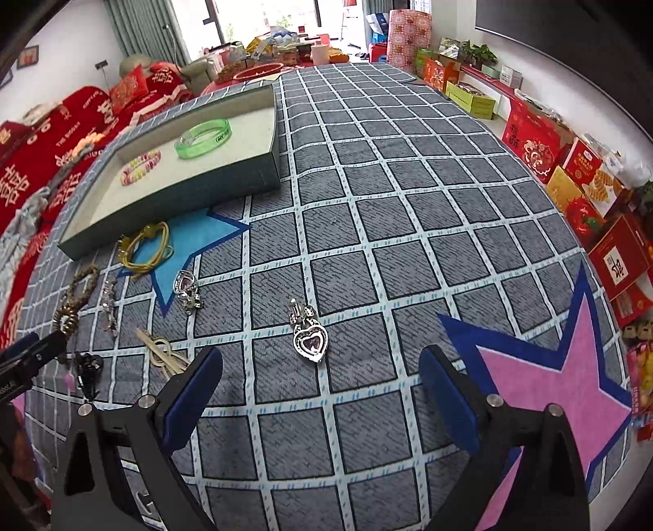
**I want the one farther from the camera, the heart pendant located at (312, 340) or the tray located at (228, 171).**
the tray

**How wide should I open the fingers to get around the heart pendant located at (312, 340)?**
around 1.7 cm

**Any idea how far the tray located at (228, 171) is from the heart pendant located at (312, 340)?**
around 13.7 cm

